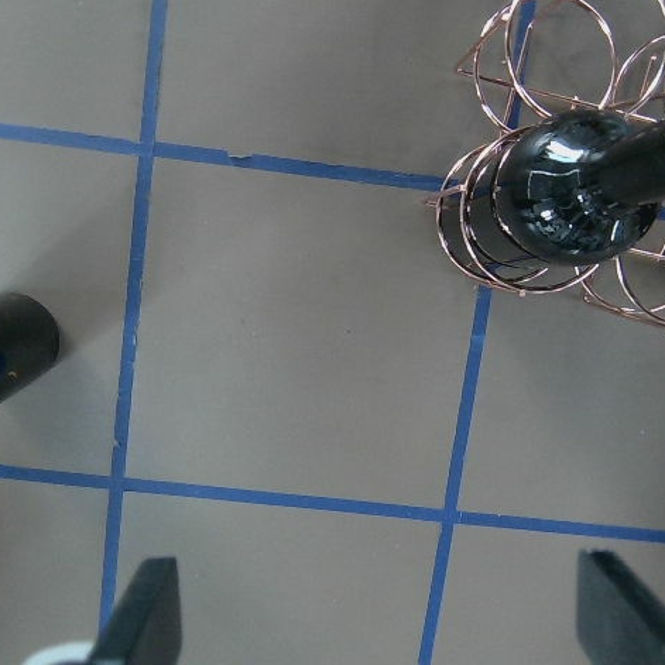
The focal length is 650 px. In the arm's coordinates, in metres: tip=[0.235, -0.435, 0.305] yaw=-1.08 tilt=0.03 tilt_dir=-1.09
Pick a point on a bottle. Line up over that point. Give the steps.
Bottle: at (580, 185)
Where the gripper would land: (330, 368)
Gap right in the image ≈ 0.098 m
Gap up in the image ≈ 0.105 m
Image right, in the arm's axes = (cos(yaw), sin(yaw)) = (cos(-1.08), sin(-1.08)) = (0.471, -0.882)
Image up, in the arm's axes = (-sin(yaw), cos(yaw)) = (0.882, 0.471)
Move = gap right * image right + gap up * image up = 0.098 * (0.471, -0.882) + 0.105 * (0.882, 0.471) = (0.139, -0.037) m
Goal = tip + move = (0.235, -0.435) + (0.139, -0.037) = (0.374, -0.472) m
Length of the move = sqrt(0.139^2 + (-0.037)^2) = 0.144 m
Lined up before moving (within 0.02 m)? 0.144 >= 0.02, so no
